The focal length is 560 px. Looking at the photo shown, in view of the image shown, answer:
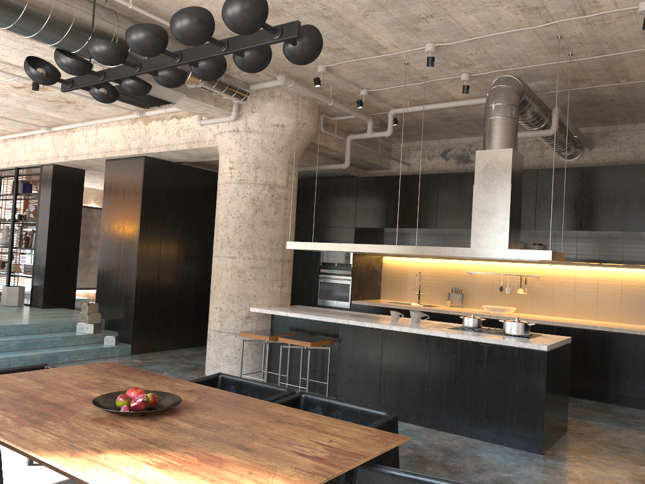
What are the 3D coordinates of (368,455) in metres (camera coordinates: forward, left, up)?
(2.35, -0.19, -0.90)

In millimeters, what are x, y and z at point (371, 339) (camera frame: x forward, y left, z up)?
(5889, -515, -1026)

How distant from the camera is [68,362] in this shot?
298 inches

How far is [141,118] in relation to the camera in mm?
8385

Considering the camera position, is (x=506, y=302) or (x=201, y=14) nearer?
(x=201, y=14)

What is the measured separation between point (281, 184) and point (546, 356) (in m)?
3.83

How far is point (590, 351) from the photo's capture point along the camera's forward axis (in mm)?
7171

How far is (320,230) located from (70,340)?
14.1 ft

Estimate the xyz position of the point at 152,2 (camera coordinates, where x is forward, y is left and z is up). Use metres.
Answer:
(5.00, 1.53, 2.15)

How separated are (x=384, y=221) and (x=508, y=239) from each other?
3704mm

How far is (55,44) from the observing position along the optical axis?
14.8ft

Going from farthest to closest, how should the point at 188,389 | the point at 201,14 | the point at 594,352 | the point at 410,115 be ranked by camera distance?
the point at 410,115 → the point at 594,352 → the point at 188,389 → the point at 201,14

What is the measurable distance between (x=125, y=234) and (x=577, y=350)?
22.0ft

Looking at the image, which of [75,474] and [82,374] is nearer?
[75,474]

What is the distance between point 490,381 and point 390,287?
16.1ft

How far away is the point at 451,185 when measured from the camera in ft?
27.6

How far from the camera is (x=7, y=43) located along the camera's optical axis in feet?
16.1

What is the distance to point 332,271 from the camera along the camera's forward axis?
9.55 metres

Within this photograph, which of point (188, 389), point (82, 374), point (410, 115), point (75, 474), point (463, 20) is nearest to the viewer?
point (75, 474)

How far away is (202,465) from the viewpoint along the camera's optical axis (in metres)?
2.14

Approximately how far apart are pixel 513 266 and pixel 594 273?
118 centimetres

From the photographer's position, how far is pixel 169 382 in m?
3.49

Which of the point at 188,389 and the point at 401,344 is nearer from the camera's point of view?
the point at 188,389
